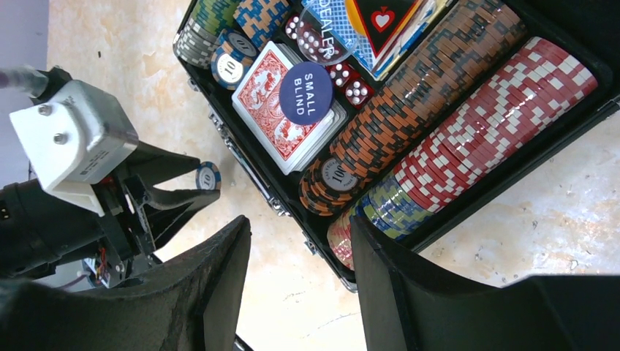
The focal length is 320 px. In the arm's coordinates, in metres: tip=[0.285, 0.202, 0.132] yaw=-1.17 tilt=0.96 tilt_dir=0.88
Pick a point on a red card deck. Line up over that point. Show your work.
Red card deck: pixel (255, 102)
Where the gripper would land: (365, 202)
Error right in the image ≈ -0.105 m
Error up in the image ≈ 0.078 m
Image right, in the arm's axes = (cos(yaw), sin(yaw)) = (cos(-1.17), sin(-1.17)) = (0.390, -0.921)
Image up, in the arm's axes = (-sin(yaw), cos(yaw)) = (0.921, 0.390)
Move = error right · image right + error up · image up = -0.105 · (0.390, -0.921) + 0.078 · (0.921, 0.390) = (0.031, 0.127) m
Goal = tip + move = (0.285, 0.202) + (0.031, 0.127) = (0.316, 0.329) m
Length of the move = √(0.031² + 0.127²) = 0.131 m
Lined up to begin with (within 0.02 m)? 0.131 ≥ 0.02, so no
